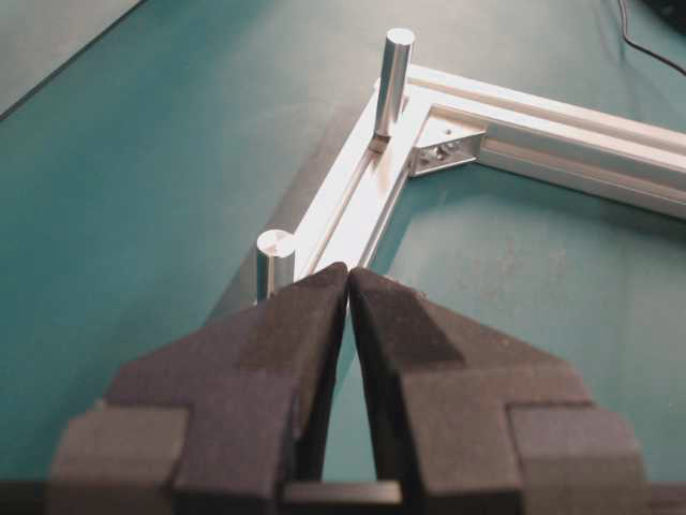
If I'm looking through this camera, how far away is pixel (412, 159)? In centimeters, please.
35.4 cm
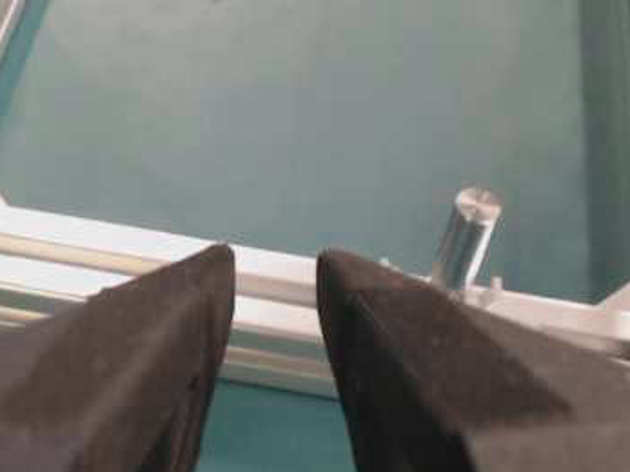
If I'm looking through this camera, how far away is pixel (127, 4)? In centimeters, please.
46.1 cm
